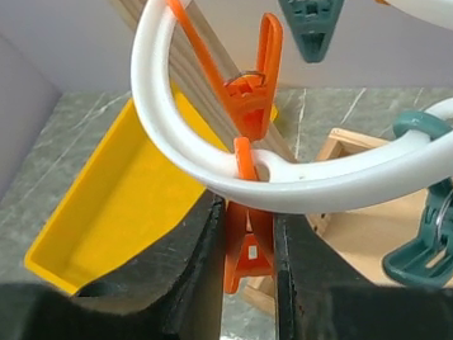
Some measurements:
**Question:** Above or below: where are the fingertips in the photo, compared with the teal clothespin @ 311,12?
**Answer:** below

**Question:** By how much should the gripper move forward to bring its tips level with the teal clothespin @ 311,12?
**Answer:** 7.2 centimeters

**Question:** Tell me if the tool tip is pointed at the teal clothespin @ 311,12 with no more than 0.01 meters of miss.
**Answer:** no

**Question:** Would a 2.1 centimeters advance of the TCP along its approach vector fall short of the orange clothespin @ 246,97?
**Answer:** yes

